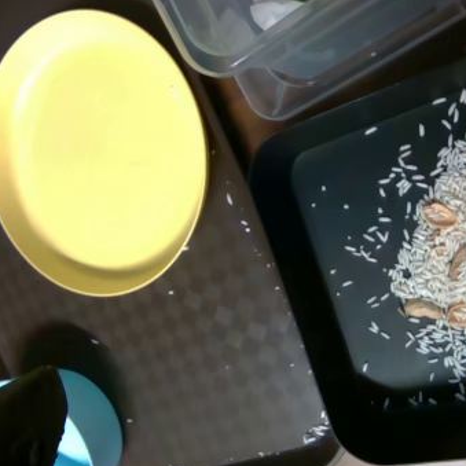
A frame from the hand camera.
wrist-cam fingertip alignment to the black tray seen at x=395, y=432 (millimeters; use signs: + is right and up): [+68, -139]
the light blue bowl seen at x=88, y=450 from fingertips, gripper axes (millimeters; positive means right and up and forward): [-131, -182, +143]
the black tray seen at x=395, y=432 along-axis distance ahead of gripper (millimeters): 122
